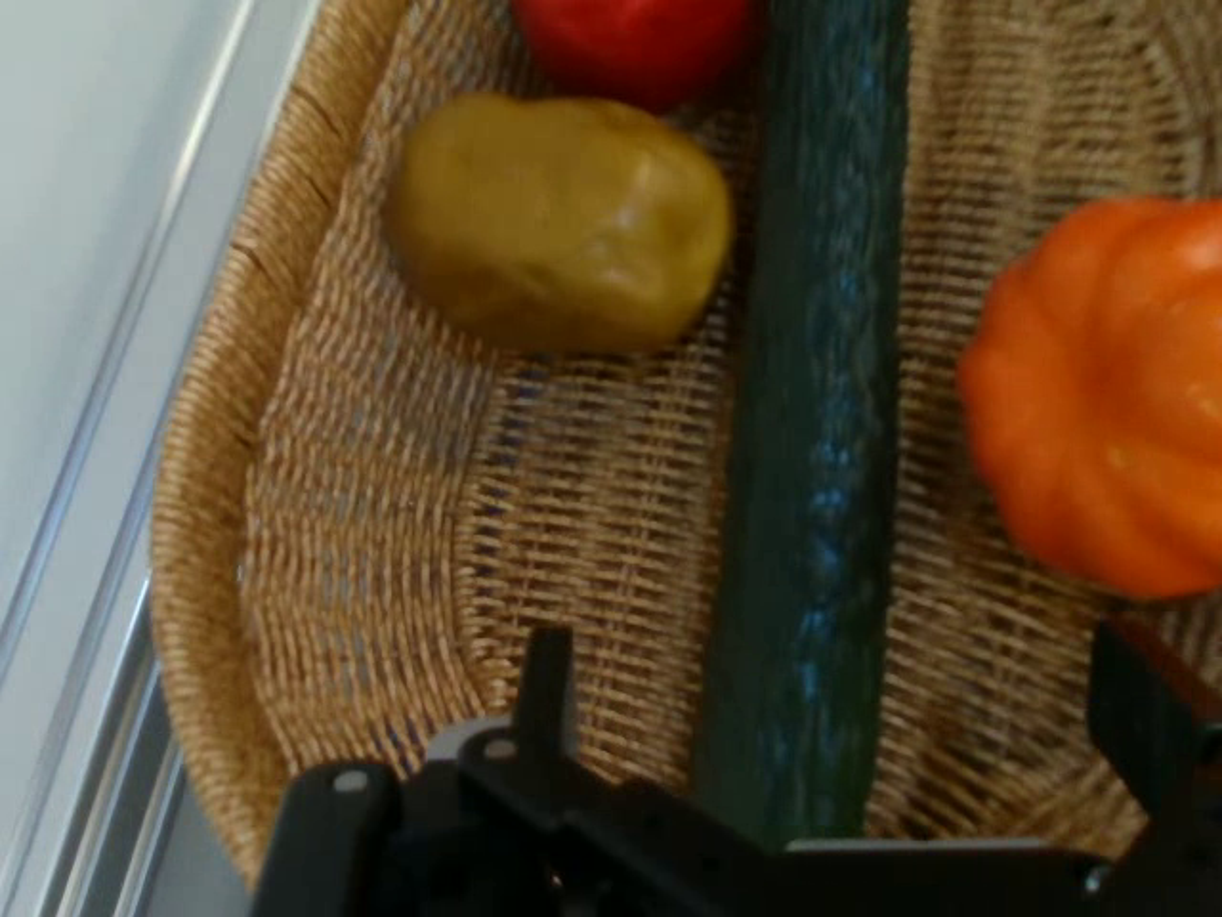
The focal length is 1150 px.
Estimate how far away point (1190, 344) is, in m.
0.210
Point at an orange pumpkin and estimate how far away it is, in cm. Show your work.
Position in the image: (1108, 392)
Opposite edges: (1089, 205), (1089, 579)
Apparent size = 579 - 205 = 374 px
Actual size ≈ 7.6 cm
Depth = focal length × actual size / apparent size = 1150 × 7.6 / 374 = 23.4 cm
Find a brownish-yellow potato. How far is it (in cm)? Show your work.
Position in the image: (564, 218)
Opposite edges: (382, 215), (735, 235)
Apparent size = √((735 - 382)² + (235 - 215)²) = 354 px
Actual size ≈ 8.9 cm
Depth = focal length × actual size / apparent size = 1150 × 8.9 / 354 = 28.9 cm
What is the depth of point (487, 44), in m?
0.325
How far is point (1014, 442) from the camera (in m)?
0.240
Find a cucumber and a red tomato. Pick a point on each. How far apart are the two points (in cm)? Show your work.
Cucumber: at (821, 383), depth ≈ 25.4 cm
Red tomato: at (631, 39), depth ≈ 28.8 cm
Difference across the image ≈ 9.7 cm
Depth difference = 28.8 - 25.4 = 3.4 cm
Straight-line distance = √(difference across the image² + depth difference²) = √(9.7² + 3.4²) = 10.3 cm
